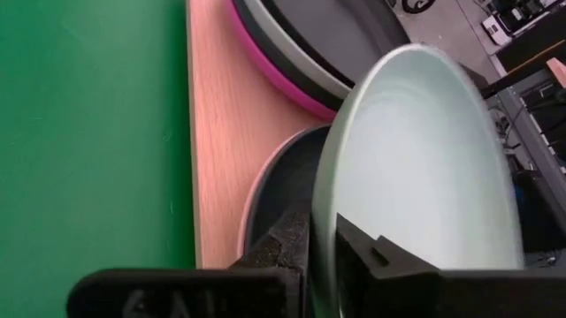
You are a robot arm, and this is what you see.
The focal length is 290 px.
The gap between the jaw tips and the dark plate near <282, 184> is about seven centimetres.
